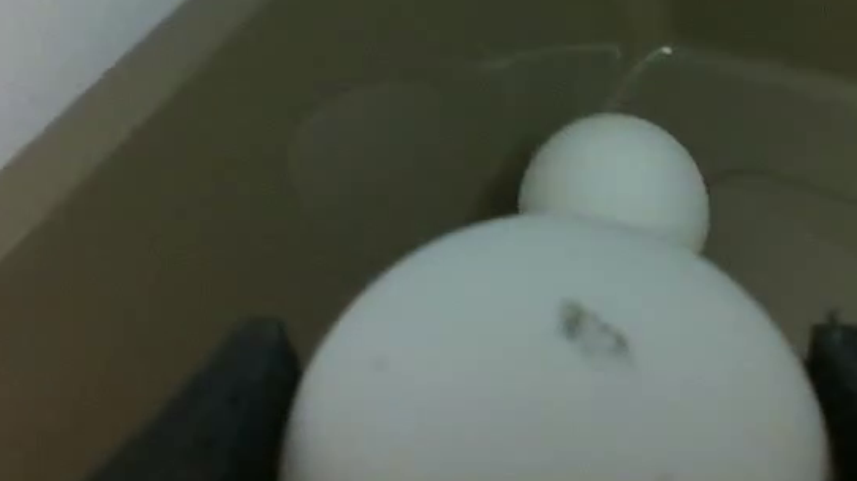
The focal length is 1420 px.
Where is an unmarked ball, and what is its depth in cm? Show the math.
Position in the image: (554, 440)
Opposite edges: (290, 420), (821, 420)
Apparent size = 821 - 290 = 531 px
Physical size ≈ 3.8 cm
Distance from the camera = focal length × physical size / apparent size = 1420 × 3.8 / 531 = 10.2 cm
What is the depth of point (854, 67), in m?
0.362
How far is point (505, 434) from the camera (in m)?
0.095
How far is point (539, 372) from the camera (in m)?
0.099
